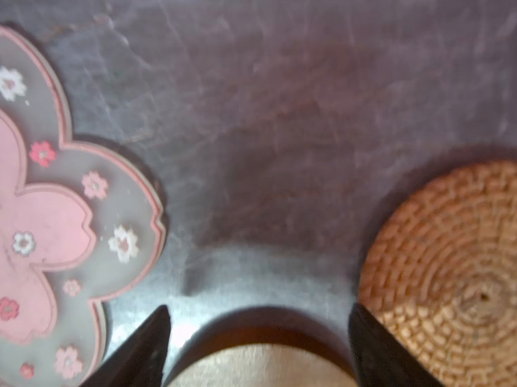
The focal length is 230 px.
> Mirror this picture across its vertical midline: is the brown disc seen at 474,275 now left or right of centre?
Left
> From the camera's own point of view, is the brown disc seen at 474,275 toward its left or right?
Right
